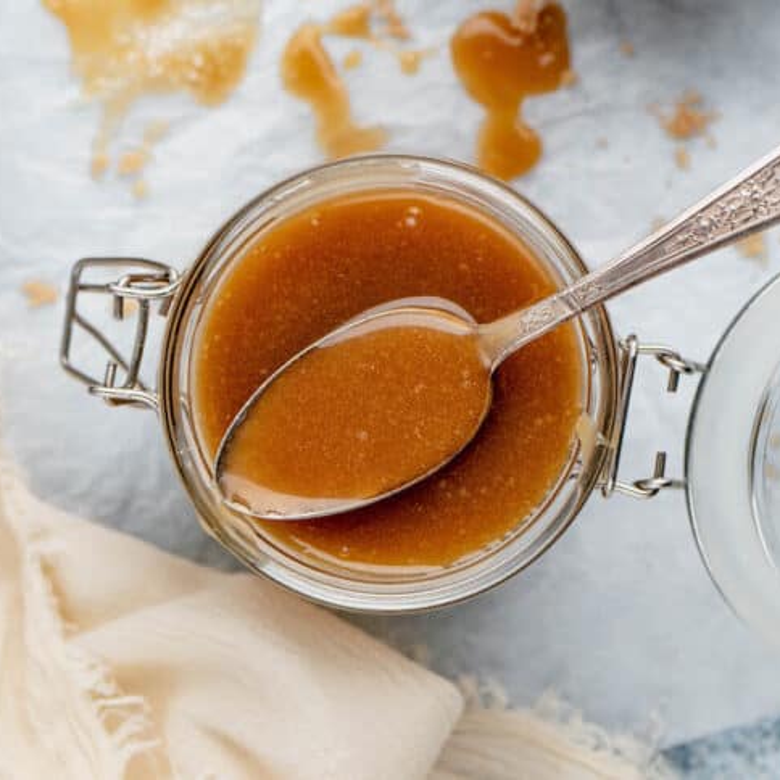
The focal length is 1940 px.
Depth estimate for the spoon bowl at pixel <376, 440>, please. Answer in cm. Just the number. 35.1
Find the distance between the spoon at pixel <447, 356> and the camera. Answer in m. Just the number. 0.350
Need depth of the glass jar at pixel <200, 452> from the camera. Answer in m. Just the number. 0.364
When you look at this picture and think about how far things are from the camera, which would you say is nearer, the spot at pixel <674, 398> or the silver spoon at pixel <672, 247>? silver spoon at pixel <672, 247>
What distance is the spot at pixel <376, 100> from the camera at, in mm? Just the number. 413
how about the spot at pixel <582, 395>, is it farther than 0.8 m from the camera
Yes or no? No.
